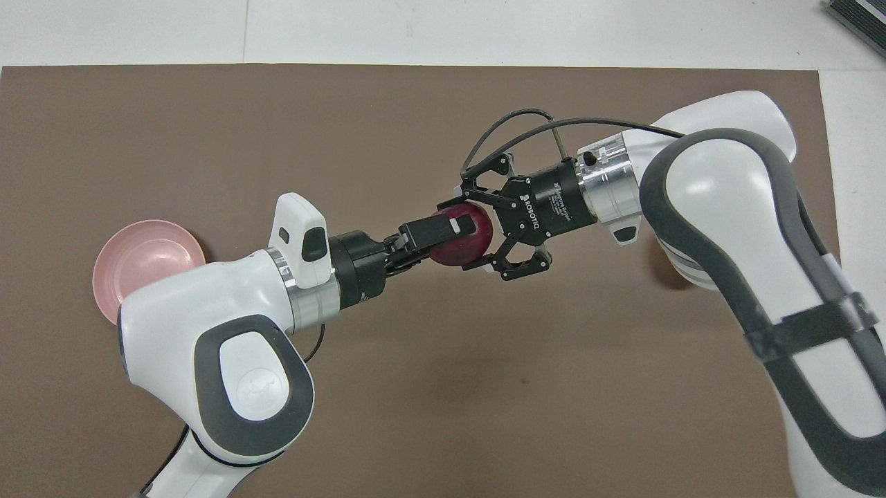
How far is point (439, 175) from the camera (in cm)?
89.9
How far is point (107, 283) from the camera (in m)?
0.851
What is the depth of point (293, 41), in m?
0.935
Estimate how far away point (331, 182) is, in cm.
89.4
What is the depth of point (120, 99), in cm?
92.4
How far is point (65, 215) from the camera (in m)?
0.886
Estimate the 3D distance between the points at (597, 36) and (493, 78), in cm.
23.0
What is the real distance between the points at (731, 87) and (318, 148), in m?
0.814
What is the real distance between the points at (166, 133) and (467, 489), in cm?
85.9
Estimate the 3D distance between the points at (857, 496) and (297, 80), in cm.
96.0
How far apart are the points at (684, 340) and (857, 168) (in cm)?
48.2
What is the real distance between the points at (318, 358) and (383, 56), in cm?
59.4
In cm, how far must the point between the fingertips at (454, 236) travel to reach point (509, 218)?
8.0
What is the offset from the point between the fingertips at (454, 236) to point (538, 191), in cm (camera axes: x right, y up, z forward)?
8.8, 4.5, -8.7
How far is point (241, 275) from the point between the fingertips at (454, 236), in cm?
26.1
